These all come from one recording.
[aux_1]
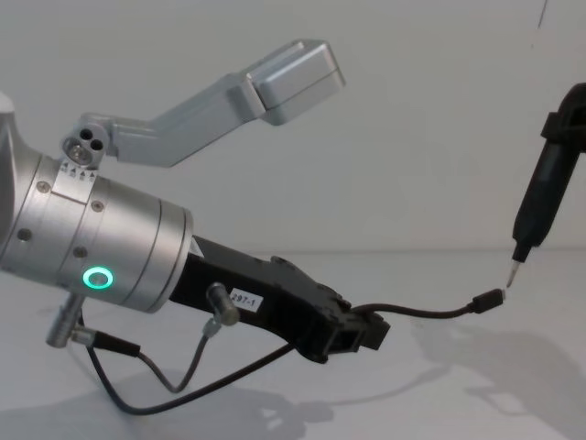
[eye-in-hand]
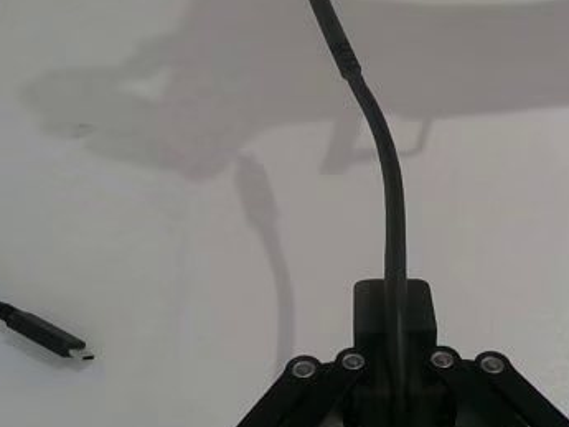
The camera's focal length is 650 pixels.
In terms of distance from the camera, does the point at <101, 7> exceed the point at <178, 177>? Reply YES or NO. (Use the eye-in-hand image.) YES.
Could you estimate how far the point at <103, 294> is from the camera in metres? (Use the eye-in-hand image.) 0.27 m.
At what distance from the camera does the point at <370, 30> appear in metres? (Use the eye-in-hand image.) 0.32 m.
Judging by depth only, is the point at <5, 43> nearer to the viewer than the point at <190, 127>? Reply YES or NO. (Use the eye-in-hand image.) NO.
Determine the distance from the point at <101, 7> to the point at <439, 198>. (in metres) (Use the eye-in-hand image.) 0.21 m.
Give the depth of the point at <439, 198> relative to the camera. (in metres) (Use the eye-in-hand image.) 0.27 m.
